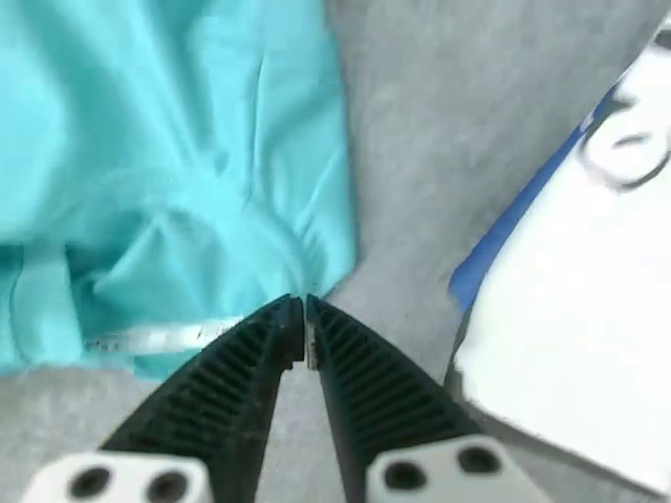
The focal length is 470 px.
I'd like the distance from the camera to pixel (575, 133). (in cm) Around 16.5 cm
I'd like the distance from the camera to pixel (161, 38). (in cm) Around 15.6 cm
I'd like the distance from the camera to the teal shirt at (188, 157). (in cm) Around 17.1 cm
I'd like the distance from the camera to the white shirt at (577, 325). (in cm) Around 15.3 cm
